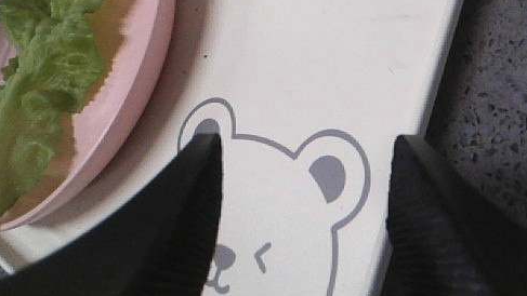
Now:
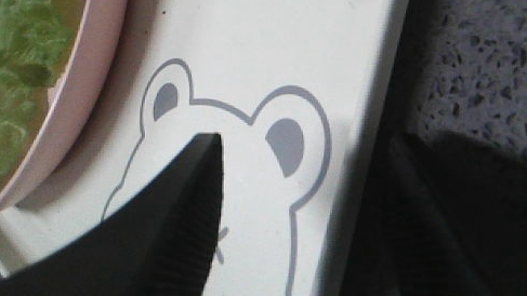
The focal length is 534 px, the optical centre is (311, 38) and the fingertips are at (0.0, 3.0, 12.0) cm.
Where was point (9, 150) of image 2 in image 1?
[34, 168]
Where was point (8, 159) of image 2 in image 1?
[33, 176]
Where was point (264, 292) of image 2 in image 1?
out of view
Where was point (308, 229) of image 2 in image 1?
[349, 244]
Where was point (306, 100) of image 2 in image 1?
[348, 142]
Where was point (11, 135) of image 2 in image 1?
[37, 154]
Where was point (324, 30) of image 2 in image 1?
[366, 88]
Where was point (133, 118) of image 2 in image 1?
[170, 147]
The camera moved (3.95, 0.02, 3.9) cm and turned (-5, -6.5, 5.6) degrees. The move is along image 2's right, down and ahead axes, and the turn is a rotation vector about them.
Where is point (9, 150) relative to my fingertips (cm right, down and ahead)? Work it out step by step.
In image 1: (34, 168)
Lens distortion: small
Without the rotation = (34, 168) rotated by (5, 6.5, -5.6) degrees = (122, 136)
Disparity in x = 122 - 9 = 113 px
Pixels from centre = 122 - 311 = -189 px
Depth = (focal length * move right - pixels from centre * move ahead) / disparity = (534 * 3.95 - (-189) * 3.9) / 113 = (2109.3 - (-737.1)) / 113 = 2846.4 / 113 = 25.2 cm
Right of the camera = (x - centre x) * depth / focal length = (9 - 311) * 25.2 / 534 = -14.3 cm
Down from the camera = (y - centre y) * depth / focal length = (150 - 38) * 25.2 / 534 = 5.3 cm
Offset = (right, down, depth) - fingertips = (-14.3, 5.3, 25.2) - (0.0, 3.0, 12.0) = (-14.3, 2.3, 13.2) cm
Between the fingers? no
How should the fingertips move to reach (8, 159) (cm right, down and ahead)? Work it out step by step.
In image 1: (33, 176)
Lens distortion: small
Without the rotation = (33, 176) rotated by (5, 6.5, -5.6) degrees = (122, 144)
Disparity in x = 122 - 8 = 114 px
Pixels from centre = 122 - 311 = -189 px
Depth = (focal length * move right - pixels from centre * move ahead) / disparity = (534 * 3.95 - (-189) * 3.9) / 114 = (2109.3 - (-737.1)) / 114 = 2846.4 / 114 = 25.0 cm
Right of the camera = (x - centre x) * depth / focal length = (8 - 311) * 25.0 / 534 = -14.2 cm
Down from the camera = (y - centre y) * depth / focal length = (159 - 38) * 25.0 / 534 = 5.7 cm
Offset = (right, down, depth) - fingertips = (-14.2, 5.7, 25.0) - (0.0, 3.0, 12.0) = (-14.2, 2.7, 13.0) cm
Between the fingers? no
